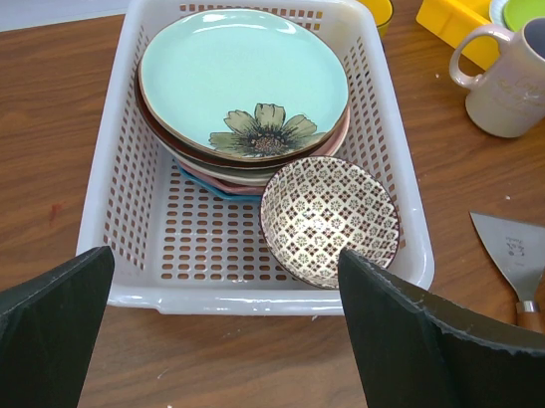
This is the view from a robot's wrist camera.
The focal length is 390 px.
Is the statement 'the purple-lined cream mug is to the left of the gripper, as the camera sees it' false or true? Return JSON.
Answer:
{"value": "false"}
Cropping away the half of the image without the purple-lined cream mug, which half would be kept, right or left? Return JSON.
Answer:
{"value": "right"}
